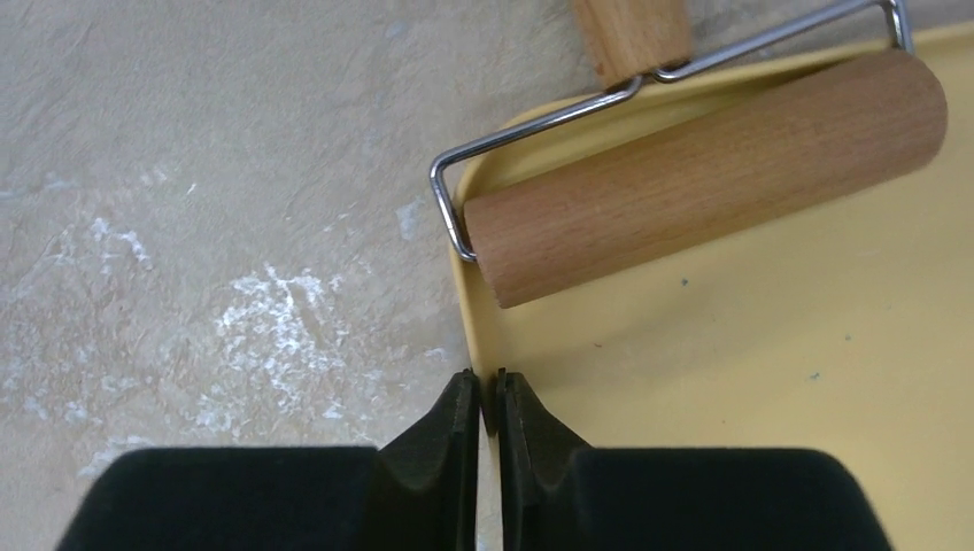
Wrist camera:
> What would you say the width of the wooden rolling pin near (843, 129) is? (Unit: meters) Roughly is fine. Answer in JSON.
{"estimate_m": 0.03}
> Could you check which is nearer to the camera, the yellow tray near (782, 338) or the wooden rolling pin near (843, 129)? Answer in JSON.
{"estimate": "wooden rolling pin"}
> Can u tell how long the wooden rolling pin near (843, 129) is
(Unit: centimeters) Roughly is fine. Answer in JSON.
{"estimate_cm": 11}
